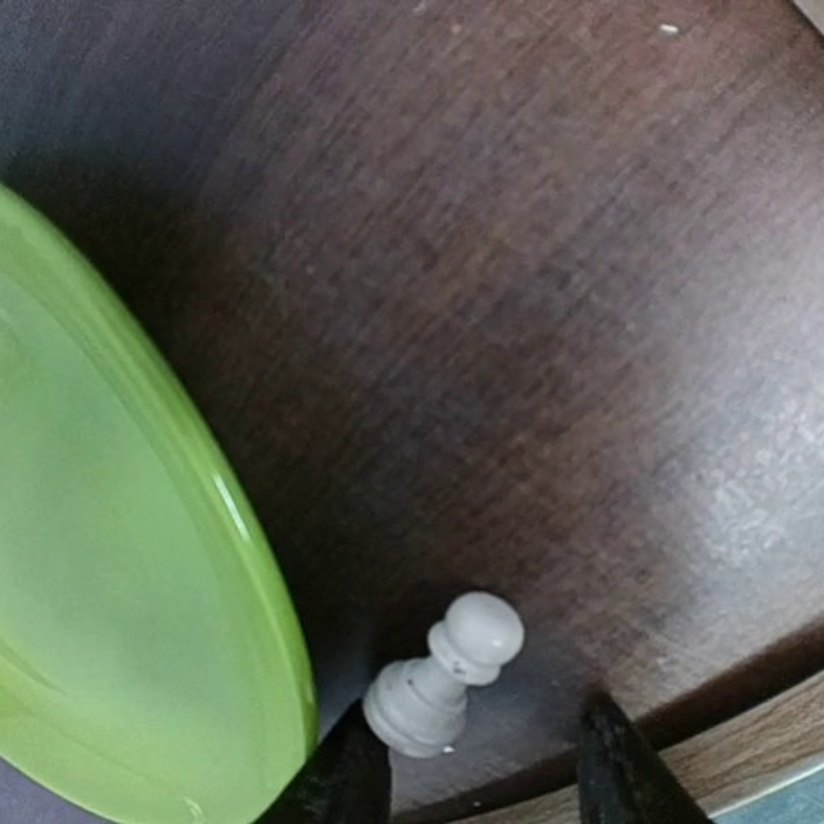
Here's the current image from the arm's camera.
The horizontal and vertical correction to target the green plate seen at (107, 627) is 73 millimeters to the left and 14 millimeters up.
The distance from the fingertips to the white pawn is 20 millimeters.
